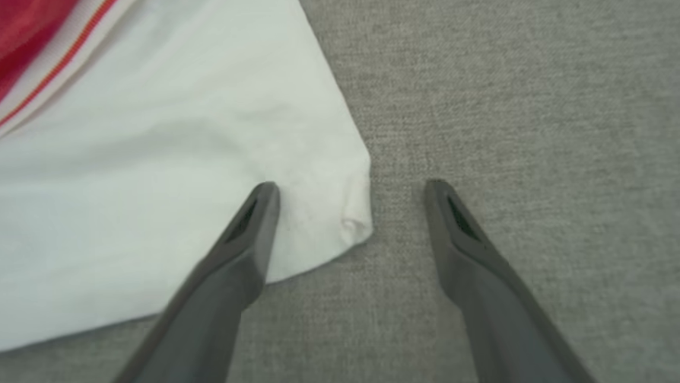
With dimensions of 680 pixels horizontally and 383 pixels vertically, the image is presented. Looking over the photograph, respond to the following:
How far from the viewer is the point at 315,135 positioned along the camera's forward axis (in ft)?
0.34

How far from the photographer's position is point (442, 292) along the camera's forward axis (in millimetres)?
90

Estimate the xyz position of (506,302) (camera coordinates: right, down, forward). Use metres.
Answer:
(0.031, 0.021, 0.072)

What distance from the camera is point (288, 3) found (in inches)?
4.65

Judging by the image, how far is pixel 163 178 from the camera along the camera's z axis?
106 millimetres

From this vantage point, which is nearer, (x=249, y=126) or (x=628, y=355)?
(x=628, y=355)

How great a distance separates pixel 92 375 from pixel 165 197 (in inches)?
1.86

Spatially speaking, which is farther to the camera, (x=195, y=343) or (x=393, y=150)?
(x=393, y=150)

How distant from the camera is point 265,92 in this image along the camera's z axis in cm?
10.7

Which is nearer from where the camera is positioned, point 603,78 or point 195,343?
point 195,343

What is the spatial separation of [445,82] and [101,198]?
10.4 centimetres

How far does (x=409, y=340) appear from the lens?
8.8 cm

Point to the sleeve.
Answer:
(141, 141)

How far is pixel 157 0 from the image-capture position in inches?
4.59

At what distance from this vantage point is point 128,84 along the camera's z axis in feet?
0.37

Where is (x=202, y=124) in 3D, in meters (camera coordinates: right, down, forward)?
(-0.039, -0.019, 0.105)

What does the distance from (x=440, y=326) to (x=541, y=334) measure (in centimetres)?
2.5
